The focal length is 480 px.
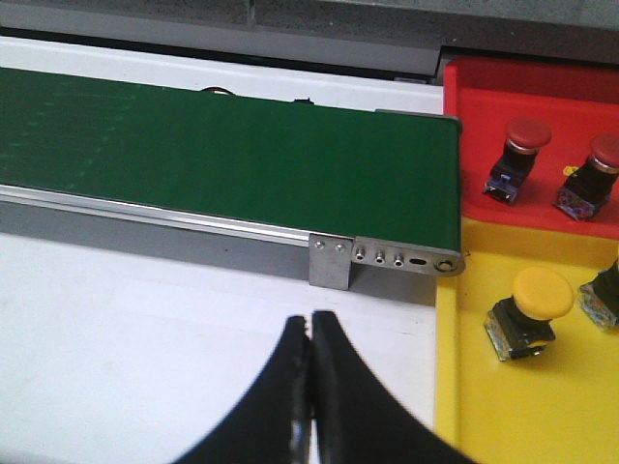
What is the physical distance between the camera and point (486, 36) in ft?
1.70

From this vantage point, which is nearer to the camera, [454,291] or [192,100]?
[454,291]

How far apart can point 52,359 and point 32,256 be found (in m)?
0.11

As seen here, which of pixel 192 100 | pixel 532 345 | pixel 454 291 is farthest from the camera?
pixel 192 100

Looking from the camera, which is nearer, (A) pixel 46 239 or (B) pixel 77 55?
(A) pixel 46 239

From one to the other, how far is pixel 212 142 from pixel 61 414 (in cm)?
23.6

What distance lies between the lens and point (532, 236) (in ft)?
1.33

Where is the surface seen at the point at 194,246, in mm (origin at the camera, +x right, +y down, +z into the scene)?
(-101, 24, 432)

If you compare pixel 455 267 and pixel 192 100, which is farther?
pixel 192 100

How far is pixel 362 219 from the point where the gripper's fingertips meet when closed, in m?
0.25

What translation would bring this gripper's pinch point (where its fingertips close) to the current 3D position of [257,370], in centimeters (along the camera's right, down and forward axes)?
(-3.9, 8.0, 24.1)

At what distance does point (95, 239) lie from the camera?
43.8 cm

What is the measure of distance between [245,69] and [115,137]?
241 millimetres

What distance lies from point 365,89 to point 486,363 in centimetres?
35.3

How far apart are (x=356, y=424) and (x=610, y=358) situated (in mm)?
374

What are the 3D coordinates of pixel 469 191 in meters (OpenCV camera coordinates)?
(0.160, -0.028, 0.468)

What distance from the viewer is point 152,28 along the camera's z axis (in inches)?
24.01

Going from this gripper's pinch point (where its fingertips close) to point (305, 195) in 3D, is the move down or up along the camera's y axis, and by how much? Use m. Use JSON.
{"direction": "up", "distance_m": 0.052}

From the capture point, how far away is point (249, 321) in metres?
0.38

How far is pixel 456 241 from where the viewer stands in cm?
34.5

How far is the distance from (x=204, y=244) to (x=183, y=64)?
0.967 feet

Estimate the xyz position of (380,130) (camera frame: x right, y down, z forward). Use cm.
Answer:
(6.6, -8.1, 42.4)

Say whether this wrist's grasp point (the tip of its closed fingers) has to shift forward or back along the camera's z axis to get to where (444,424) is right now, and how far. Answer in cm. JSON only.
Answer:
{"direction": "forward", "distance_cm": 19.1}

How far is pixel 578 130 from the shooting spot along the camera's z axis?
52.8cm

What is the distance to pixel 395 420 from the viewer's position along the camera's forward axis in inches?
2.74

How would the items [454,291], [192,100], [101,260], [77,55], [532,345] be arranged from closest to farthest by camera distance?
1. [532,345]
2. [454,291]
3. [101,260]
4. [192,100]
5. [77,55]

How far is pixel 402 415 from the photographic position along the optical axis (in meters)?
0.07
